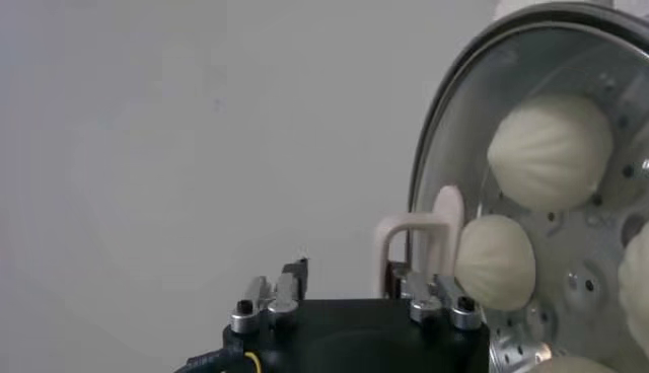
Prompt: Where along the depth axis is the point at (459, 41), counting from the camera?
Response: The point at (459, 41) sits about 49.5 cm away.

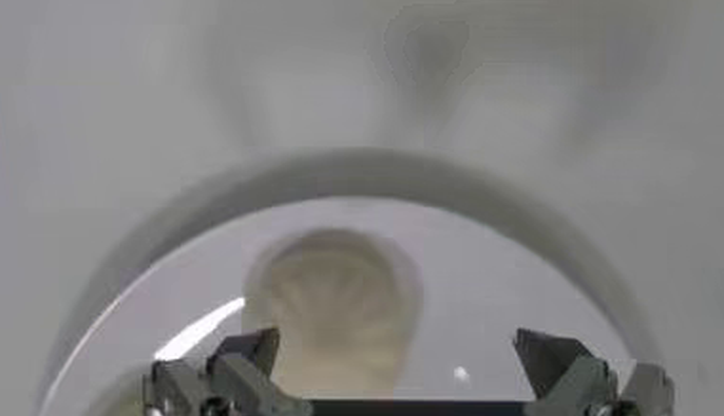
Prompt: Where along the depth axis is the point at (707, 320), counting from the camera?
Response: The point at (707, 320) sits about 33.0 cm away.

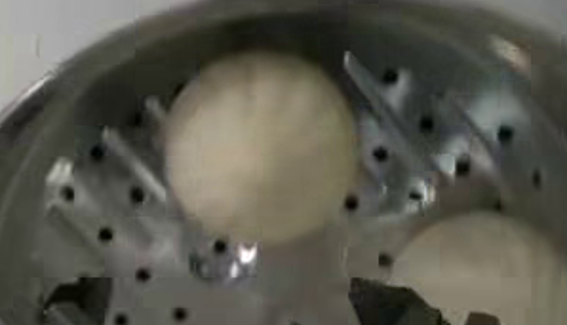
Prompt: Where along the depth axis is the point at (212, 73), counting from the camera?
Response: The point at (212, 73) sits about 23.8 cm away.

